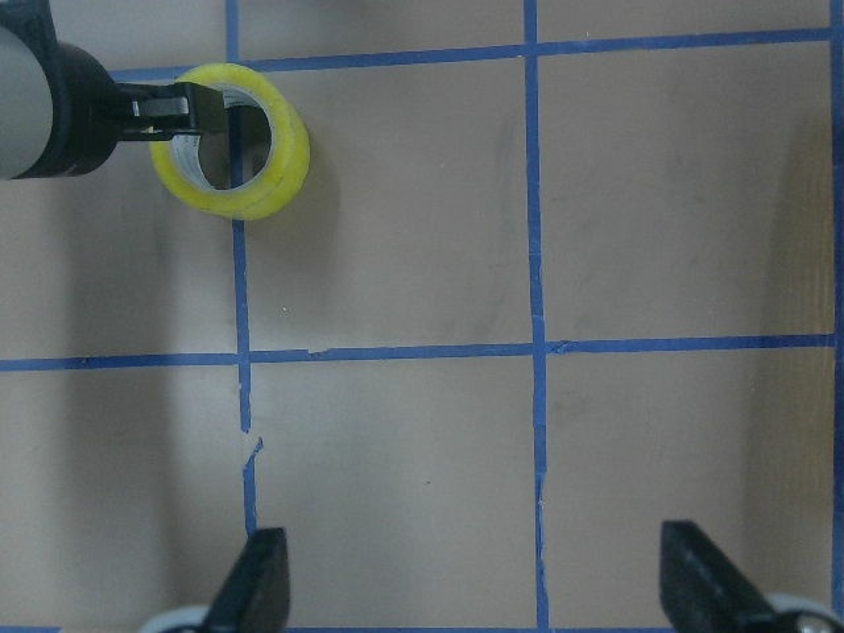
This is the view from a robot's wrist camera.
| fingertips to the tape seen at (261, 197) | 0.355 m |
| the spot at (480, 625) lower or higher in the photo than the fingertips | lower |
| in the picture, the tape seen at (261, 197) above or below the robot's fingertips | above |
